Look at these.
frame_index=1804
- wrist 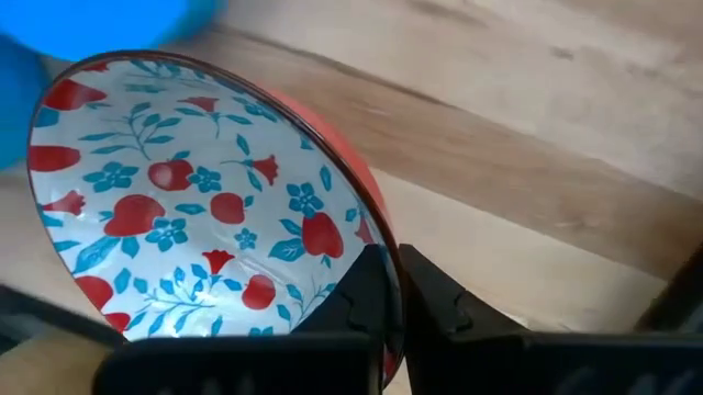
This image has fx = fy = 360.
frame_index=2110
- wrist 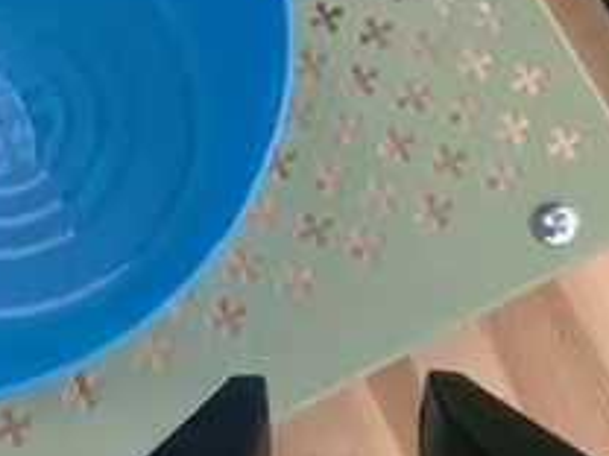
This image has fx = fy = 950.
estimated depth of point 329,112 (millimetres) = 203
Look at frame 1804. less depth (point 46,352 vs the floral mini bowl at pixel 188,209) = floral mini bowl at pixel 188,209
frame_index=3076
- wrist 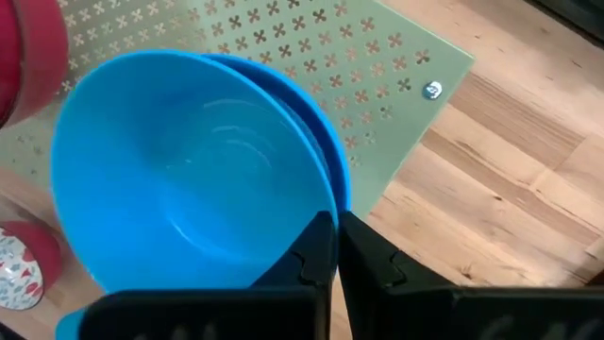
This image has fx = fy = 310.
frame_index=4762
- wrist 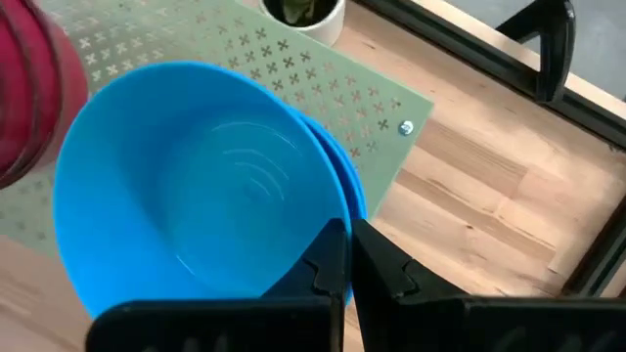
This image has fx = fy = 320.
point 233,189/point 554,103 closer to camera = point 233,189
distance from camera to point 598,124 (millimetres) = 318
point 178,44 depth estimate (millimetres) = 206
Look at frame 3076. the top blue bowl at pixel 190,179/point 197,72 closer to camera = point 197,72
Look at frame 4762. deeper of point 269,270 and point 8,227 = point 8,227
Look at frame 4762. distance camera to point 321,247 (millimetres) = 80
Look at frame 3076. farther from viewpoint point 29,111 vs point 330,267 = point 29,111
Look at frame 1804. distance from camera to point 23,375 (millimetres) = 294
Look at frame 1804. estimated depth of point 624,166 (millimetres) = 169
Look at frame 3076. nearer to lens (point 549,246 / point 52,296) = point 549,246
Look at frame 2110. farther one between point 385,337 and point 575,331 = point 575,331
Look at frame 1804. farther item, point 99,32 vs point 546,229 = point 546,229
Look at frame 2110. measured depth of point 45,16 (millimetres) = 199
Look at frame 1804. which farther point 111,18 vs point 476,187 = point 476,187
